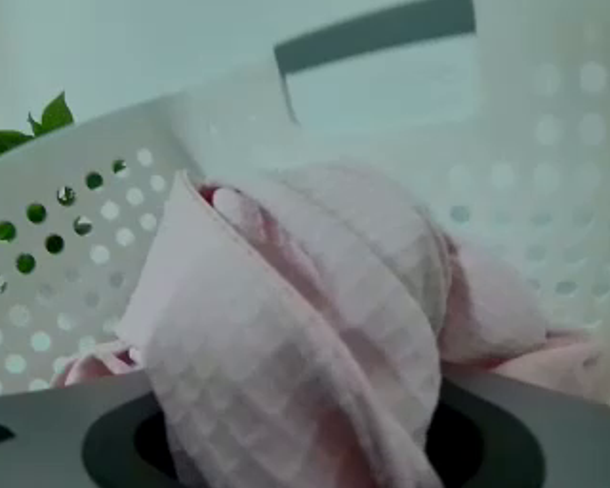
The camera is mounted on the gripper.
1. How long would a straight line from pixel (107, 12) to pixel (528, 44) be?
A: 777 mm B: 1294 mm
A
2. depth from camera for pixel (288, 61)
A: 107 mm B: 153 mm C: 52 mm D: 74 mm
A
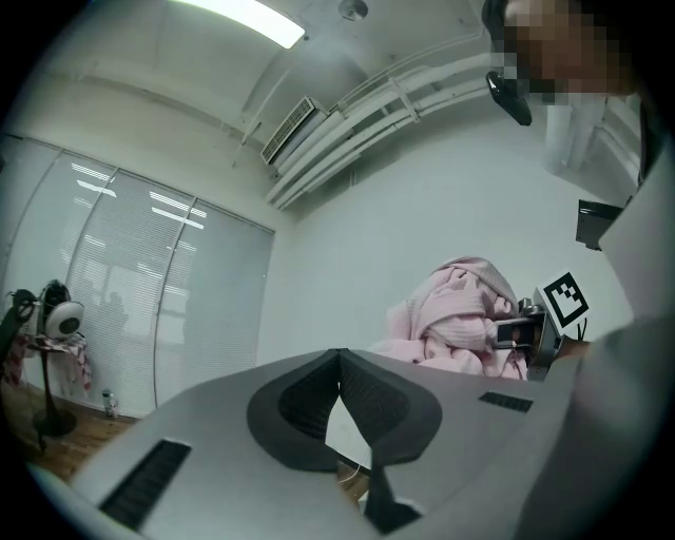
3. How long would a straight line from pixel (360, 168) to pixel (390, 303) be?
A: 2574 mm B: 1547 mm
B
4. depth from camera for pixel (360, 168)
A: 391 mm B: 3361 mm C: 801 mm D: 1641 mm
D
